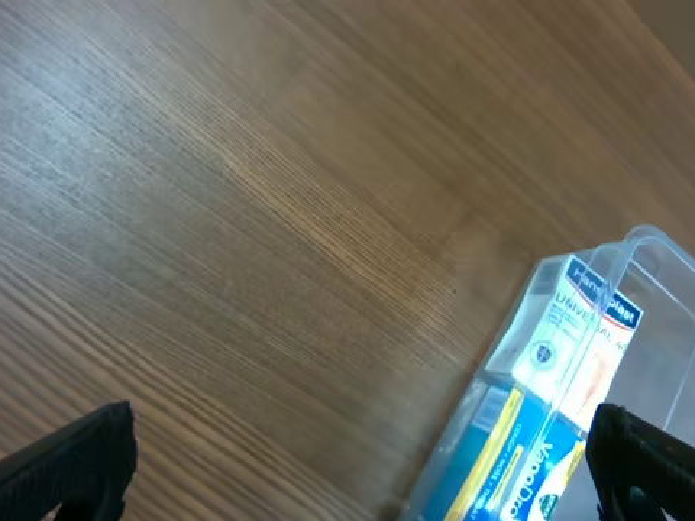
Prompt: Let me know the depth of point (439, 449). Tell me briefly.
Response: Roughly 344 mm from the viewpoint.

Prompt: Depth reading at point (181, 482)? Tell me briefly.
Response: Close to 292 mm.

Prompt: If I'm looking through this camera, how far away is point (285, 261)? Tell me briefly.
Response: Close to 321 mm.

